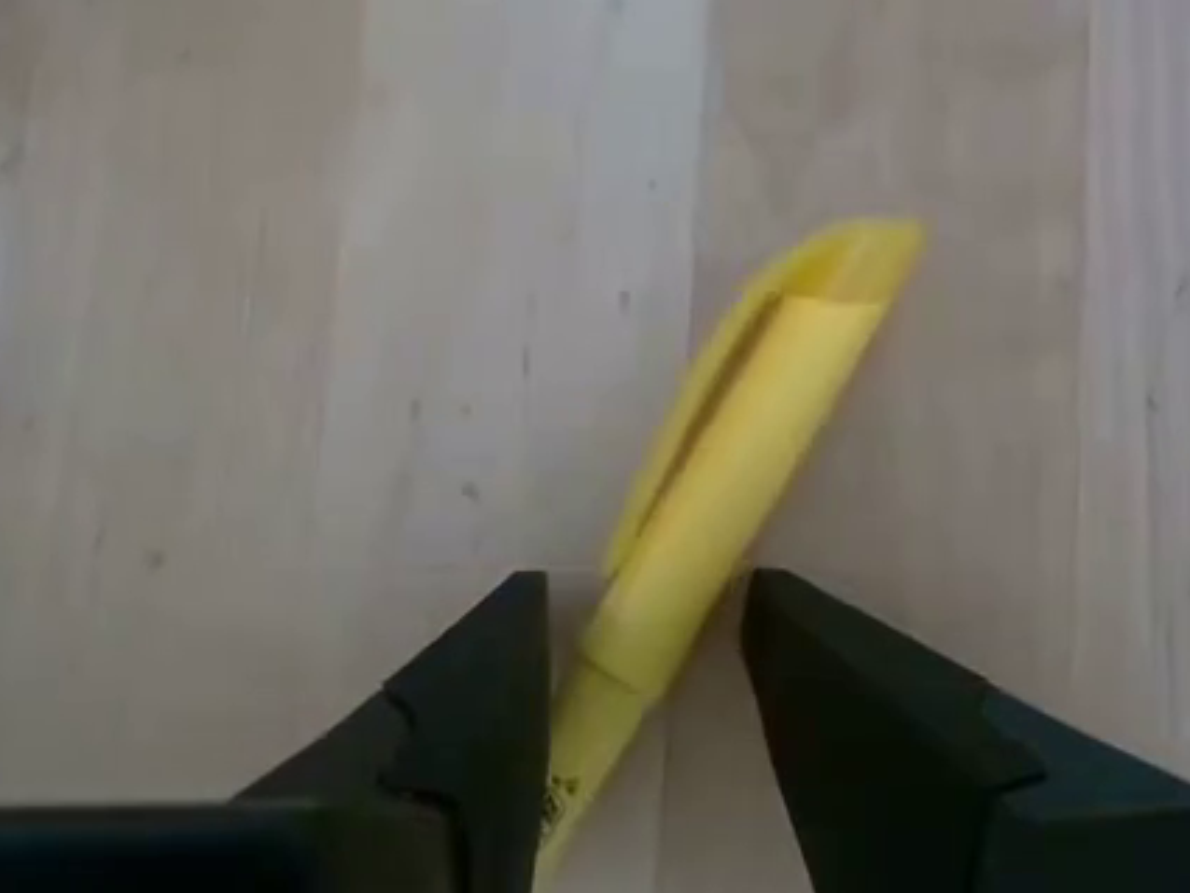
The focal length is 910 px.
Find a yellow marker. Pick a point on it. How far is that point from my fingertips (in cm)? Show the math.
Where the fingertips would meet: at (643, 604), depth ≈ 11.0 cm
Yellow marker: at (791, 340), depth ≈ 9.9 cm
Forward = object depth - fingertip depth = 9.9 - 11.0 = -1.1 cm
Right of the fingertips ≈ 1.5 cm
Down from the fingertips ≈ -3.1 cm
Distance = √(forward² + right² + down²) = √((-1.1)² + 1.5² + (-3.1)²) = 3.6 cm
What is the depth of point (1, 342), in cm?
11.8
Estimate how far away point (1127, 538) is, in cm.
10.8
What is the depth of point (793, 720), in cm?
9.0
